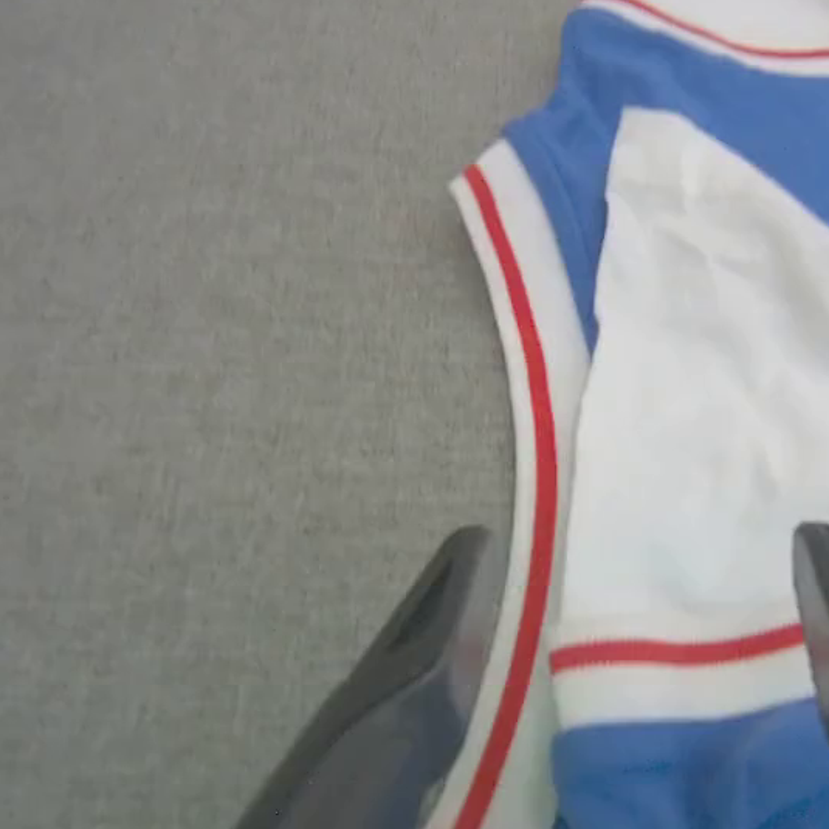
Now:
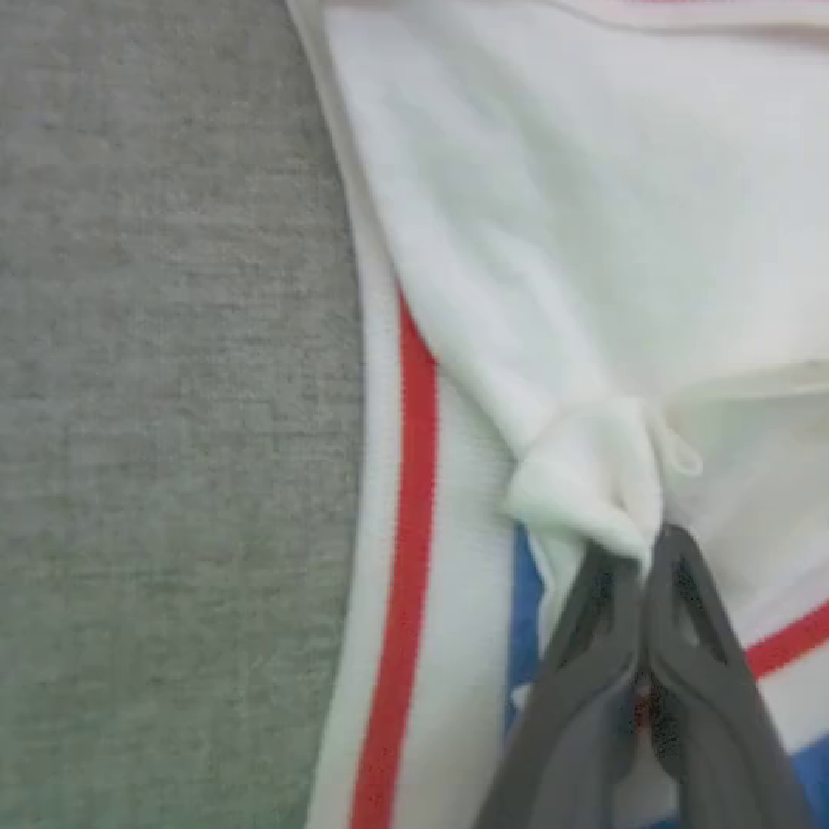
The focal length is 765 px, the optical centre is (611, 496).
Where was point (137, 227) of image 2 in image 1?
[403, 507]
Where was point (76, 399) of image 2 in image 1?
[364, 605]
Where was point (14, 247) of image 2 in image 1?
[340, 520]
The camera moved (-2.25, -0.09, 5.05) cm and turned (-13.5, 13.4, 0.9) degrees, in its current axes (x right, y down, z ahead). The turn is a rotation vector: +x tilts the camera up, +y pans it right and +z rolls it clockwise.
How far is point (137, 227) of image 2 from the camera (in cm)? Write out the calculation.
In image 1: (403, 507)
Lens distortion: small
With the camera's turn undone = (403, 507) rotated by (13.5, -13.4, -0.9) degrees = (183, 320)
Shift in y = 320 − 227 = 93 px
Pixels from centre = 320 − 496 = -176 px
Depth = (focal length × move down − pixels from centre × move ahead) ÷ shift = (765 × (-0.09) − (-176) × 5.05) ÷ 93 = (-68.85 − (-888.8)) ÷ 93 = 819.95 ÷ 93 = 8.8 cm
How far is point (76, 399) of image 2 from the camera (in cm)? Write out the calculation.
In image 1: (364, 605)
Lens distortion: small
With the camera's turn undone = (364, 605) rotated by (13.5, -13.4, -0.9) degrees = (148, 431)
Shift in x = 148 − 76 = 72 px
Pixels from centre = 148 − 611 = -463 px
Depth = (focal length × move right − pixels from centre × move ahead) ÷ shift = (765 × (-2.25) − (-463) × 5.05) ÷ 72 = (-1721.25 − (-2338.15)) ÷ 72 = 616.9 ÷ 72 = 8.6 cm
